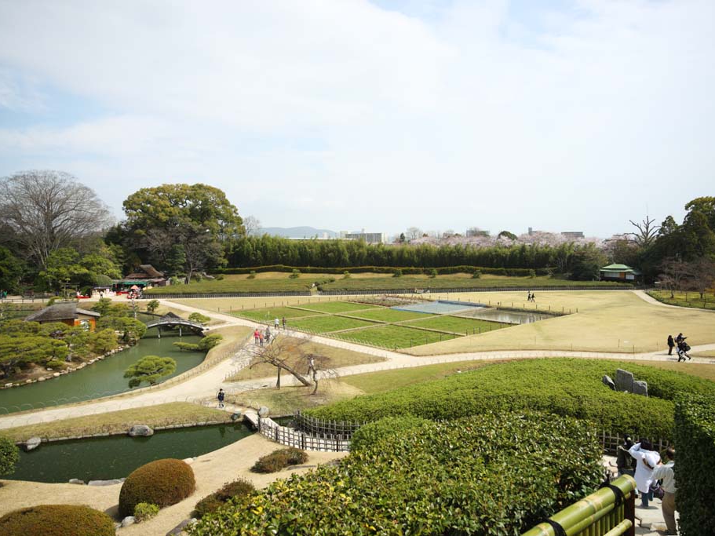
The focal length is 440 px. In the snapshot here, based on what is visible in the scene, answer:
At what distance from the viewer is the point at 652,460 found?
8.21 meters

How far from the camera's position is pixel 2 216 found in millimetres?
56879

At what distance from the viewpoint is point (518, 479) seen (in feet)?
16.9

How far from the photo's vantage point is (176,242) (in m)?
66.0

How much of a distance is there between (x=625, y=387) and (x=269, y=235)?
216ft

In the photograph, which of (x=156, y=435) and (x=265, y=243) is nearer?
(x=156, y=435)

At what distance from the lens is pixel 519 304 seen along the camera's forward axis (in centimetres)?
4677

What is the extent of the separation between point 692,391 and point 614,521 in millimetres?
14163

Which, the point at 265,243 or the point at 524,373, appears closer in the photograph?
the point at 524,373

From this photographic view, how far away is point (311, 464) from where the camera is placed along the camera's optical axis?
13.2 metres

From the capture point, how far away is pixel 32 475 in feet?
47.5

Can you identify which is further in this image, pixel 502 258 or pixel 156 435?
pixel 502 258

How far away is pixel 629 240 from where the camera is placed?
2897 inches

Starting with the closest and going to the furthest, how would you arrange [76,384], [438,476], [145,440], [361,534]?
[361,534] → [438,476] → [145,440] → [76,384]

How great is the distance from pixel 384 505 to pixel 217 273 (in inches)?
2693

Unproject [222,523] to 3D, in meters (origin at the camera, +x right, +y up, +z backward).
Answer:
(-1.56, -2.96, -5.15)

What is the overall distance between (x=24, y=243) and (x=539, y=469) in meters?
70.2

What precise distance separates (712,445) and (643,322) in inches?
1348

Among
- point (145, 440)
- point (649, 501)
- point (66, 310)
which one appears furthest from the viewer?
point (66, 310)

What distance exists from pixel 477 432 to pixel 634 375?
40.0ft

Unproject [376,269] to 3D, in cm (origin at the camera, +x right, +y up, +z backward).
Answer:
(312, -28, -7348)

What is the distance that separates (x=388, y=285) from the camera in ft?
199

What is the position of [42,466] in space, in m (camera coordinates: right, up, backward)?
(-10.60, -6.69, -15.03)
